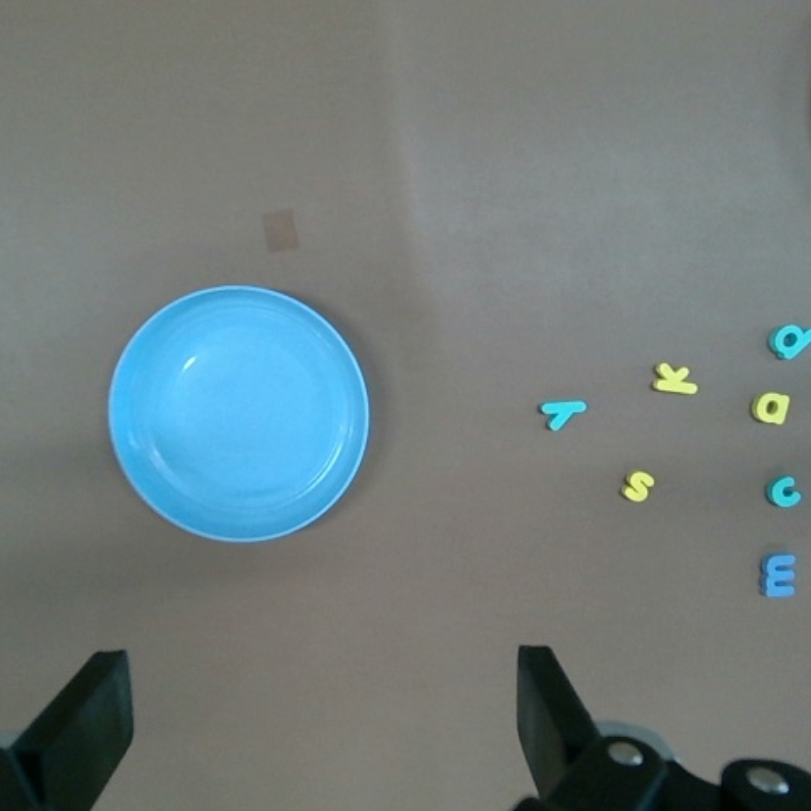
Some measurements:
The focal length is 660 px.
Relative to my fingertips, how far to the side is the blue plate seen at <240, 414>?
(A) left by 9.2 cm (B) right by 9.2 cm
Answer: (A)
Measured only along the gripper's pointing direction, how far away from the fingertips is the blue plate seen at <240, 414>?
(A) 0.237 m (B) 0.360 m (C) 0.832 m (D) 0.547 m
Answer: (B)
